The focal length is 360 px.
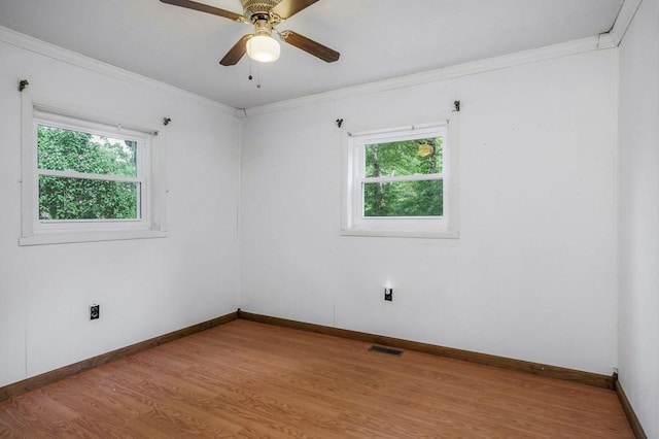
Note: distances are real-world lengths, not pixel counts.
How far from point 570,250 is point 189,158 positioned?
3.55 meters

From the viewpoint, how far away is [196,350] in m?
3.33

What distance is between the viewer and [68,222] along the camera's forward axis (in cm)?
293

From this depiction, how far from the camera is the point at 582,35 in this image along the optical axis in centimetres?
255

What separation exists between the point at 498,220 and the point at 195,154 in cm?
303

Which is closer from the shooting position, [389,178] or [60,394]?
[60,394]

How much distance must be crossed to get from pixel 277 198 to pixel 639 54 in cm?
321

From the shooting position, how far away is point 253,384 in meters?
2.65

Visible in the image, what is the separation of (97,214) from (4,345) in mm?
1142

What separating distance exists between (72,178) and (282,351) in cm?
230

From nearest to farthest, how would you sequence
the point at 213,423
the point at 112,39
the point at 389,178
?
the point at 213,423 < the point at 112,39 < the point at 389,178

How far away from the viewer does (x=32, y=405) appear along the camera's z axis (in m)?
2.36

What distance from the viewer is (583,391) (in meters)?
2.54

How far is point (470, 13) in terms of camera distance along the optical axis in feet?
7.48

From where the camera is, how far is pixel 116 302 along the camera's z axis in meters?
3.13

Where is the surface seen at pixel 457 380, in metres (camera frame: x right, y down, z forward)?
(0.96, 1.20, 2.71)

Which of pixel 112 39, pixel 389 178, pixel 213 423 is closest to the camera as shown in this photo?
pixel 213 423

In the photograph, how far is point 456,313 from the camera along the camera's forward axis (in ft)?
10.3

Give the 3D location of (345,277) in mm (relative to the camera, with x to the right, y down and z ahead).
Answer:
(163, 593, 3693)

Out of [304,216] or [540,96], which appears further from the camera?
[304,216]

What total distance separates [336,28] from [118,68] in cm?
197

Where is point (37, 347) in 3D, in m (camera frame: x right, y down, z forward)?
(-2.11, 0.93, 2.62)

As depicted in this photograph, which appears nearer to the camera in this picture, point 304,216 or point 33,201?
point 33,201
